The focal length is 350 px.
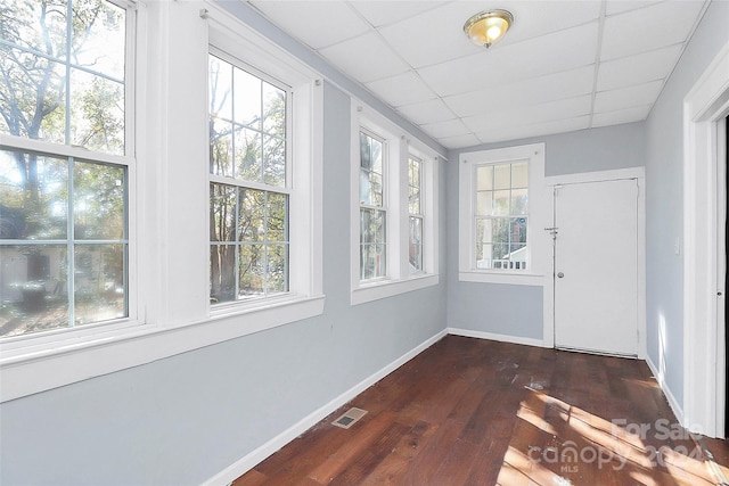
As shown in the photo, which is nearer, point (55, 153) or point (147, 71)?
point (55, 153)

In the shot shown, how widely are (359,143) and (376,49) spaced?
2.55ft

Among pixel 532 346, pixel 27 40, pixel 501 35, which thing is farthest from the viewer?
pixel 532 346

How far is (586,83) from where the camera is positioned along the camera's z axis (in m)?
2.96

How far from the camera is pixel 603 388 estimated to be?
3.14m

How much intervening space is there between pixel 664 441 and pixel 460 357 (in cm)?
189

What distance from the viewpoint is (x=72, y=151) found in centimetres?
141

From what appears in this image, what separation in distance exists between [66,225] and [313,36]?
70.8 inches

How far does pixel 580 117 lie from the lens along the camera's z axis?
376 cm

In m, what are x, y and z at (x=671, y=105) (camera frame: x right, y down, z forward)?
(2.44, -1.09, 2.80)

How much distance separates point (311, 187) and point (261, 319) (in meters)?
0.96

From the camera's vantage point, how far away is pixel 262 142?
2.30 m

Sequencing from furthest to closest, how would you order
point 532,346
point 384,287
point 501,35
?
point 532,346, point 384,287, point 501,35

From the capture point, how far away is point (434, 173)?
4.59 meters

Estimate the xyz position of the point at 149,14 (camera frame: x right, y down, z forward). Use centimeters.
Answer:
(-100, -106, 164)

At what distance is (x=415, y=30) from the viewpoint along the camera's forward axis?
7.32 ft

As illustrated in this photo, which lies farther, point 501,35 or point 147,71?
point 501,35

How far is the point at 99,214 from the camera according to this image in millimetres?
1510

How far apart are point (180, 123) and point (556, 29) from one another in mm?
2277

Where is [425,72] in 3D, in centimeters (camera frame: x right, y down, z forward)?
(48, -134, 278)

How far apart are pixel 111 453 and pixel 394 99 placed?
3194mm

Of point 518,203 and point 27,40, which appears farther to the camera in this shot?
point 518,203

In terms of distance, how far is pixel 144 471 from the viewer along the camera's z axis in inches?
60.8
